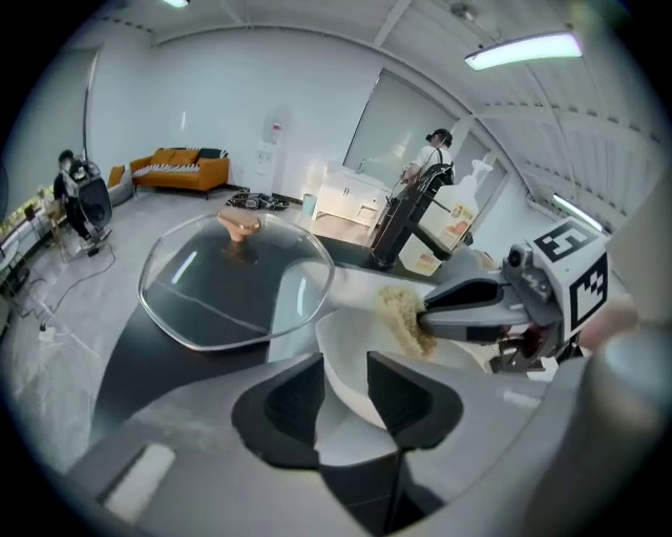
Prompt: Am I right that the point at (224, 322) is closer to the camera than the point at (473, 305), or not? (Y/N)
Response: N

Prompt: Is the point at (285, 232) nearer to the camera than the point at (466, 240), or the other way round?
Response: point at (285, 232)

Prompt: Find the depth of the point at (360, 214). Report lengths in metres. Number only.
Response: 2.23

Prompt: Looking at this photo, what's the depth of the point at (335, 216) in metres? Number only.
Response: 2.39

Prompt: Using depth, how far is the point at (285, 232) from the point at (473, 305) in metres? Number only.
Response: 0.32

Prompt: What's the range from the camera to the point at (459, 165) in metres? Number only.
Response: 2.10

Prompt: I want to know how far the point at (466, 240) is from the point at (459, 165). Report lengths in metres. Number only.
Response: 1.49

